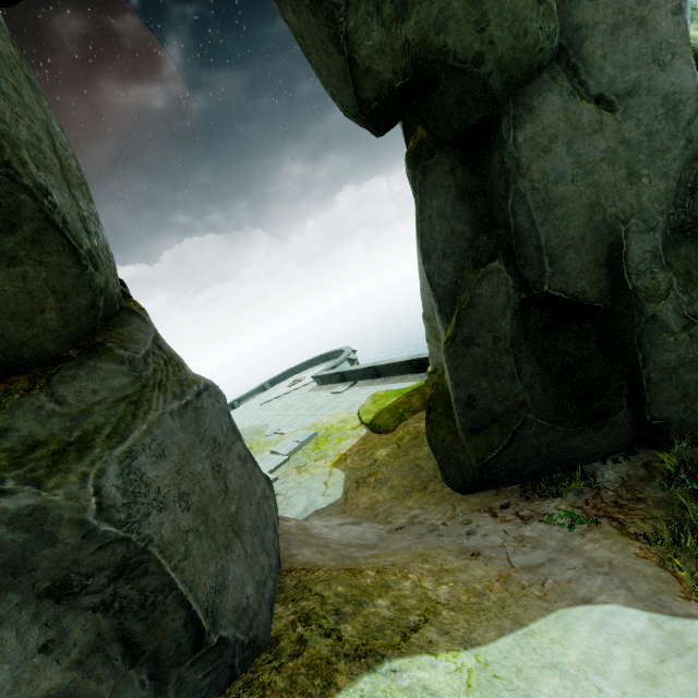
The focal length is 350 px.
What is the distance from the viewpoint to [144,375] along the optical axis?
2.76 metres

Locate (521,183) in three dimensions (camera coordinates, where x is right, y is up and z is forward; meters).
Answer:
(2.51, 2.40, 5.07)

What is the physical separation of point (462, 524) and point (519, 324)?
11.5 ft

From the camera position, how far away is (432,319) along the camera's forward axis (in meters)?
13.3

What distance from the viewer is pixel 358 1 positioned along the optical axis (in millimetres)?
4574

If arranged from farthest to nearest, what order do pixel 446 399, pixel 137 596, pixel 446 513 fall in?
pixel 446 399
pixel 446 513
pixel 137 596

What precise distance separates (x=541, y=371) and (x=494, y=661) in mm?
4405

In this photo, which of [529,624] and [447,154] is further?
[447,154]

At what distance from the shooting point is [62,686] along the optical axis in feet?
5.58

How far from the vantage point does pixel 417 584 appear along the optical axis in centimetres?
400

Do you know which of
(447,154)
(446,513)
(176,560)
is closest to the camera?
(176,560)

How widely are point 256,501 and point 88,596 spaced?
1757mm

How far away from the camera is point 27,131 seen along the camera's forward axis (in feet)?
7.70

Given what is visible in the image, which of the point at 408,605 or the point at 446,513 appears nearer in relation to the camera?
the point at 408,605

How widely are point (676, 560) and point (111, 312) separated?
6.11m

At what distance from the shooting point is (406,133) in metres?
7.82

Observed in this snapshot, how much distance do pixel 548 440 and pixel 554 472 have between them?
895 millimetres

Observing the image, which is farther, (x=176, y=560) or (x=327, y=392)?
(x=327, y=392)

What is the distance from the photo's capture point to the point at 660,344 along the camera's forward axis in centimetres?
515

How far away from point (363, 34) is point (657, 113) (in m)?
4.20

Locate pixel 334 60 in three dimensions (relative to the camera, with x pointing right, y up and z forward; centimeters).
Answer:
(-21, 419, 507)

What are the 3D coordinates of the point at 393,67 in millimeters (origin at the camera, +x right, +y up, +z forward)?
(622, 3970, 4914)

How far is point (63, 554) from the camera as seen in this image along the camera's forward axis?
5.92 ft
